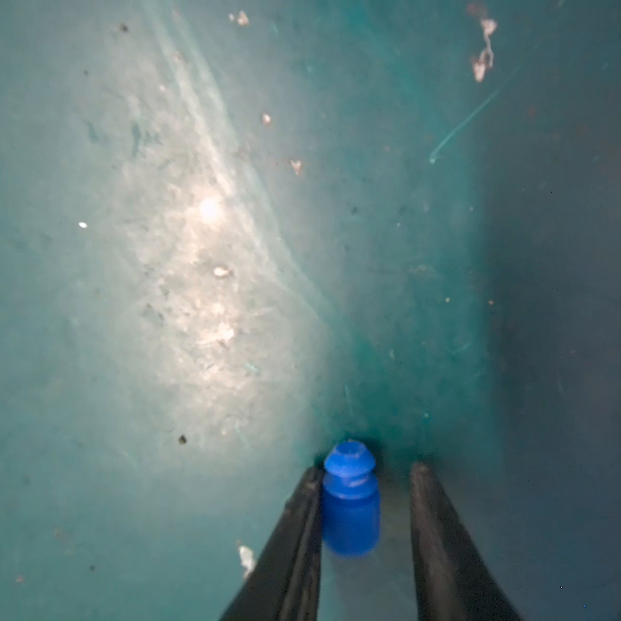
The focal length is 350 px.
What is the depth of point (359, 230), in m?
0.086
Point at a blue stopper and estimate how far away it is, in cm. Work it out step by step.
Pixel: (350, 489)
Opposite edges: (322, 498), (379, 498)
Span in pixels = 379 − 322 = 57 px
Real span ≈ 1.4 cm
Depth = focal length × real span / span in pixels = 350 × 1.4 / 57 = 8.6 cm
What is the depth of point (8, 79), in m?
0.082
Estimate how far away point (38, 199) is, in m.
0.085
